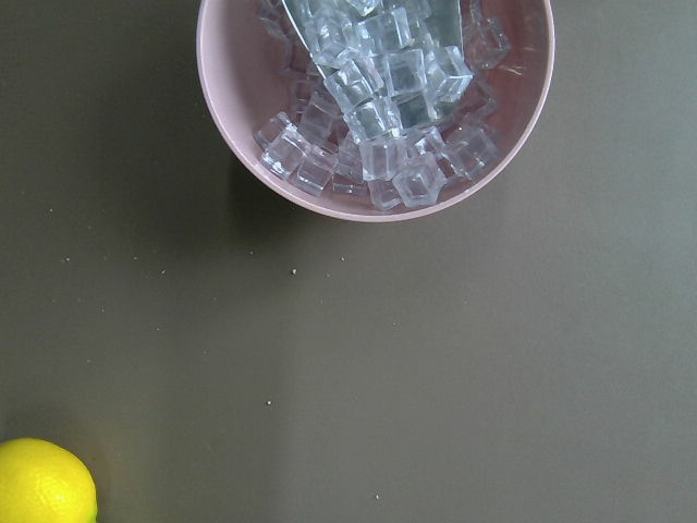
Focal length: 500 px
1. How far is pixel (526,229) from me, looking through this camera? Give it in centimeters.
Approximately 37.7 cm
2. Distance of pixel (557,233) from the lens? Give it in centimeters.
Approximately 37.6 cm
3. Can you estimate how far pixel (136,484) is from pixel (557,233)? Give it in centimeters.
Approximately 37.0 cm
4. What is the depth value of pixel (136,484)? Give it in centimeters.
Approximately 38.3 cm
5. I want to know how far pixel (157,236) is from pixel (442,243). Give it in centimeters.
Approximately 21.6 cm
6. Depth of pixel (296,195) from the viewer? Give it in centimeters.
Approximately 28.9 cm
7. How far back from the lens is pixel (157,236)? Give it in centimeters.
Approximately 38.4 cm
8. Give me the depth of pixel (442,243). Give it in centimeters.
Approximately 37.9 cm
